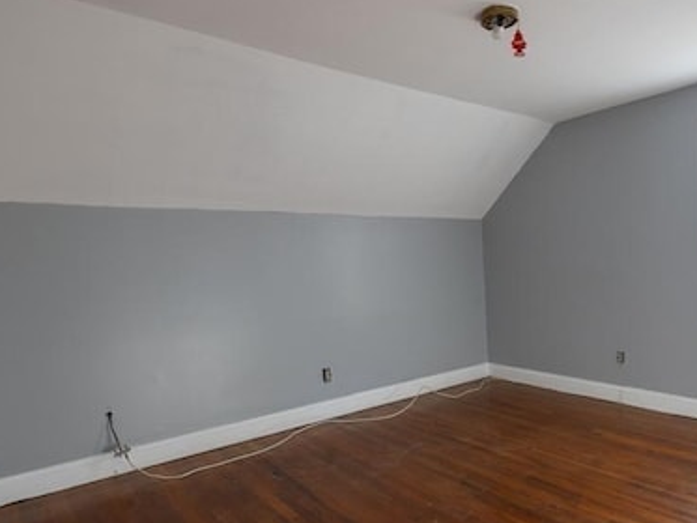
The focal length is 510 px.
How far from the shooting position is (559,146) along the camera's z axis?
4215 mm

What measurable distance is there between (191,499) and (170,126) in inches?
82.1

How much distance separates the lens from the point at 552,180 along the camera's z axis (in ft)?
14.0

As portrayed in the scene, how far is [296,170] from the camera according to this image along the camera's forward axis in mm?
3718

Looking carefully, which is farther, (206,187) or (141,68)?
(206,187)

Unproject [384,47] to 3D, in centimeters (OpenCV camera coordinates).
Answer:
(21, -115, 283)

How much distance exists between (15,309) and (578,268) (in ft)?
12.8

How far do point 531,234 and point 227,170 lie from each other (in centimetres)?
267

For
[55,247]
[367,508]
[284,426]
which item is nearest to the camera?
[367,508]

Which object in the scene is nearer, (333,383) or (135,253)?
(135,253)

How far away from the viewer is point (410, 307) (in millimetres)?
4609

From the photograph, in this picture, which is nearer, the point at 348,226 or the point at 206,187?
the point at 206,187

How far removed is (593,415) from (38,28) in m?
3.96

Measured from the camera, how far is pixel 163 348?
349 centimetres

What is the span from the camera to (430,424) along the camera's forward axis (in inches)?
145

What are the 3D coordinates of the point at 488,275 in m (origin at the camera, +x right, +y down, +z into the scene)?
(1.45, 0.15, 5.03)

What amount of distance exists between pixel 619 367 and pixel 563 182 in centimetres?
162

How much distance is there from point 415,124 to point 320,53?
1064 millimetres

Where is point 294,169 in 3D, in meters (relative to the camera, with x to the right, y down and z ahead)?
(-0.35, -0.64, 3.70)

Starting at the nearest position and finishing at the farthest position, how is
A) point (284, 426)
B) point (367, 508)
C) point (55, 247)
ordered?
1. point (367, 508)
2. point (55, 247)
3. point (284, 426)

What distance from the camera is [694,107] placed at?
3.26 m

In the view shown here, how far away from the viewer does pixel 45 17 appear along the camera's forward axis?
2.50 metres

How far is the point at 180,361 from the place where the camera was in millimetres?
3536
